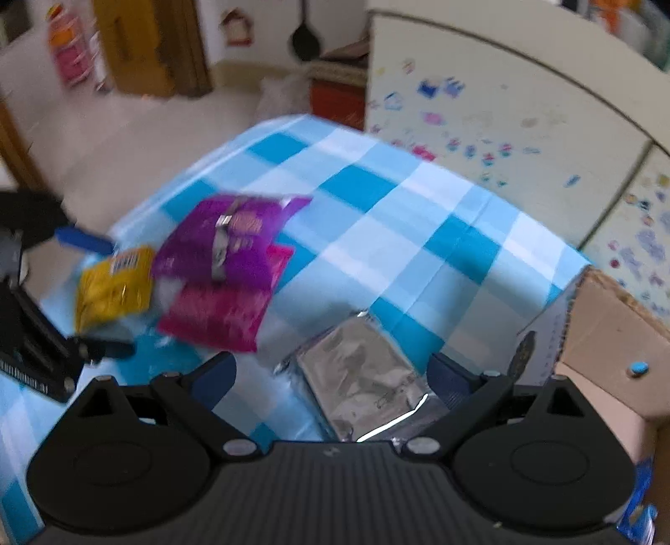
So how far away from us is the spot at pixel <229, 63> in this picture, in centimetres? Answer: 93.3 cm
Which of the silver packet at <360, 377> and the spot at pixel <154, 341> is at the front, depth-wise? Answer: The silver packet at <360, 377>
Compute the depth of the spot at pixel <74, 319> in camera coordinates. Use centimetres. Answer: 18.5 cm
